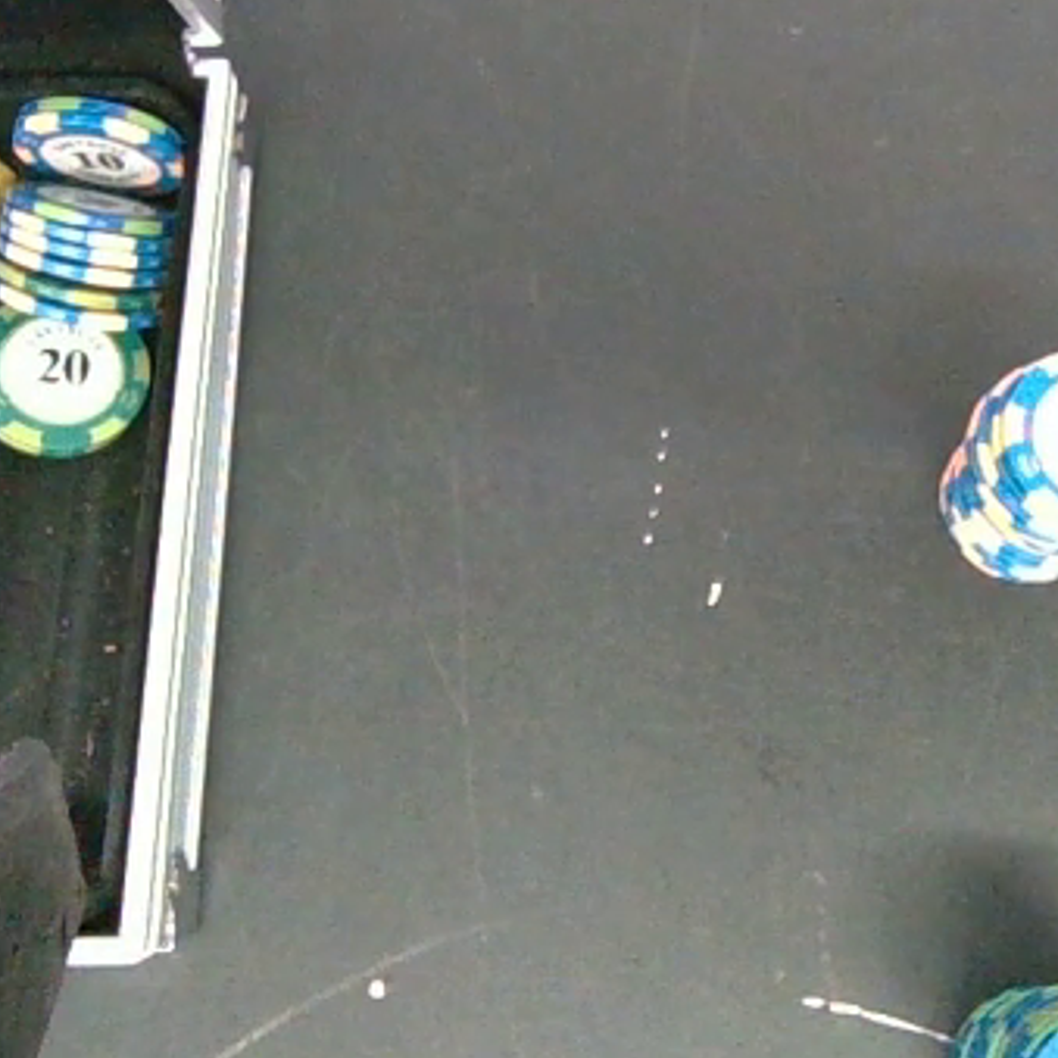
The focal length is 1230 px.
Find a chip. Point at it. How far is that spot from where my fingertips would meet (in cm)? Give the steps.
Where the fingertips would meet: at (635, 834), depth ≈ 9.6 cm
Chip: at (57, 388), depth ≈ 28.3 cm
Ahead = object depth - fingertip depth = 28.3 - 9.6 = 18.7 cm
Right of the fingertips ≈ -13.3 cm
Down from the fingertips ≈ -3.8 cm
Straight-line distance = sqrt(ahead^2 + right^2 + down^2) = sqrt(18.7^2 + (-13.3)^2 + (-3.8)^2) = 23.3 cm
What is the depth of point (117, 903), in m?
0.252
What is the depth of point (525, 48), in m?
0.339
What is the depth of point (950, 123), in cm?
33.1
